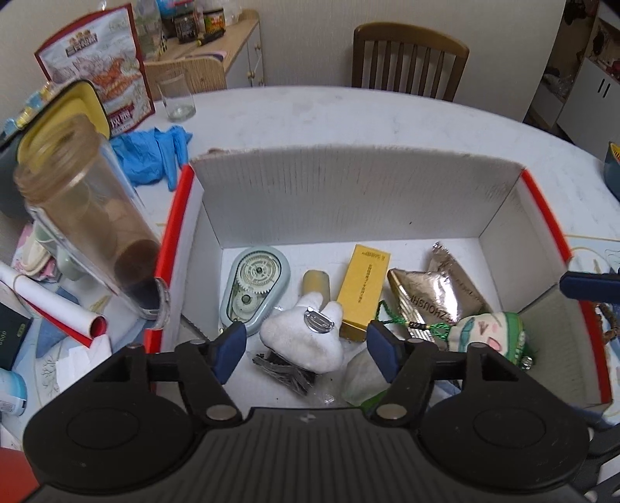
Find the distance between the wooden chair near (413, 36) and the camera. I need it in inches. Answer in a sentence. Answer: The distance from the camera to the wooden chair near (413, 36) is 29.9 inches.
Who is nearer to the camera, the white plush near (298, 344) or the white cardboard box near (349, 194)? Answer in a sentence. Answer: In the depth comparison of the white plush near (298, 344) and the white cardboard box near (349, 194), the closer one is the white plush.
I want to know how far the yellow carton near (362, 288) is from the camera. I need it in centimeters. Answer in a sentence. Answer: From the viewpoint of this photo, the yellow carton near (362, 288) is 21.6 centimeters away.
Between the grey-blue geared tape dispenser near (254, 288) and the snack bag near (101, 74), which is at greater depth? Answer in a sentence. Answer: For the grey-blue geared tape dispenser near (254, 288) versus the snack bag near (101, 74), the deeper object is the snack bag.
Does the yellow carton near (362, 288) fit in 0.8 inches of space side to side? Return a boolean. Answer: false
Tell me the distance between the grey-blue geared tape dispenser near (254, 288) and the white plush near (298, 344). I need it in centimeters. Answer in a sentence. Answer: The Euclidean distance from the grey-blue geared tape dispenser near (254, 288) to the white plush near (298, 344) measures 9.7 centimeters.
